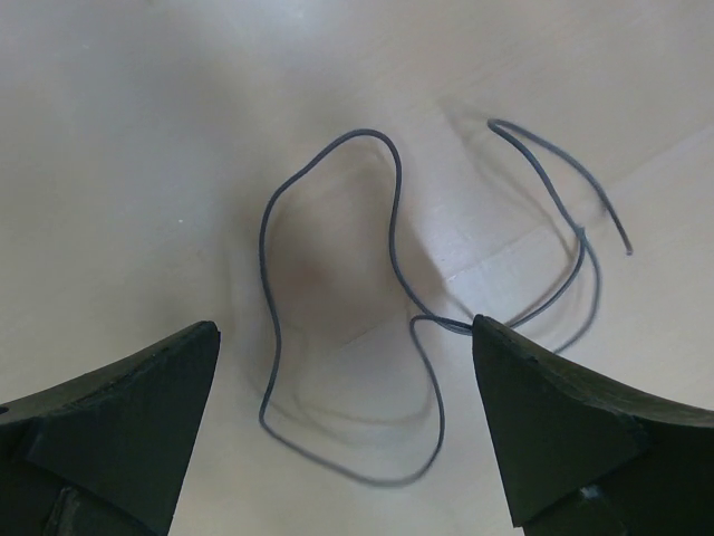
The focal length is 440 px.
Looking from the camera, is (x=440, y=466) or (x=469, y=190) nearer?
(x=469, y=190)

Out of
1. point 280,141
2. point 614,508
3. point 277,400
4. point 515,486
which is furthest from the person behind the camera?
point 277,400

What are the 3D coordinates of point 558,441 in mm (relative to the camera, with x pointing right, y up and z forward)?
(39, -33, 85)

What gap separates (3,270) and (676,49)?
0.847 ft

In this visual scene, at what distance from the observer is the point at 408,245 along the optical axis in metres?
0.17

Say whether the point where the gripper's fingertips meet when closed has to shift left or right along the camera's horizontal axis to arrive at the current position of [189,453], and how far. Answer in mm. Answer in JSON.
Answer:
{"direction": "left", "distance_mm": 43}

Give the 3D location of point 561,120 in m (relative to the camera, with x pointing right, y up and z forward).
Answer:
(0.075, 0.056, 0.162)

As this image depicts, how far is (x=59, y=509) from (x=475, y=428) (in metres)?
0.16

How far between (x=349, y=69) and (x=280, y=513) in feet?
0.60

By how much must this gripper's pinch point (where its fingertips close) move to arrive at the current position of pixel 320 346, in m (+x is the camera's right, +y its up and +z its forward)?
(-0.010, -0.011, 0.026)

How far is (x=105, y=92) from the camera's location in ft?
0.48

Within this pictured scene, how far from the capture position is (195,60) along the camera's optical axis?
14.7 centimetres

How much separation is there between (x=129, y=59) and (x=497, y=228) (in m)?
0.14

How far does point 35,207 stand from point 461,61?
159mm

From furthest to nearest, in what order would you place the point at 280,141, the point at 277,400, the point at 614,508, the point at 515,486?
the point at 277,400 > the point at 280,141 > the point at 515,486 > the point at 614,508

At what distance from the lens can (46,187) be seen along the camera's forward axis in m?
0.15

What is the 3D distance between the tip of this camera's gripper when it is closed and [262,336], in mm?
40

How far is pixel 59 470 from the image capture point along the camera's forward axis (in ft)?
0.23

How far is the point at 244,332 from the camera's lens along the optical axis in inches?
6.74

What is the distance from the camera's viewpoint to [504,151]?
163 millimetres

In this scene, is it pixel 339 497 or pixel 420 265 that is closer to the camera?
pixel 420 265

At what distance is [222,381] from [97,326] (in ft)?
0.17

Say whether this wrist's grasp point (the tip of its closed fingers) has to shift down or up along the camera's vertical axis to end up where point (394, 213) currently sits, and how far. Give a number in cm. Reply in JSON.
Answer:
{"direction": "up", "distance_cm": 4.1}

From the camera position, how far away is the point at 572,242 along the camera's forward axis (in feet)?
0.57

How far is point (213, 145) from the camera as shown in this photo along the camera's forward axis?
0.505 ft

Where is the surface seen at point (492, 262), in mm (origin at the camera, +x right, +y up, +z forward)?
(52, 3, 173)

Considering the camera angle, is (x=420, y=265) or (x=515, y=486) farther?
(x=420, y=265)
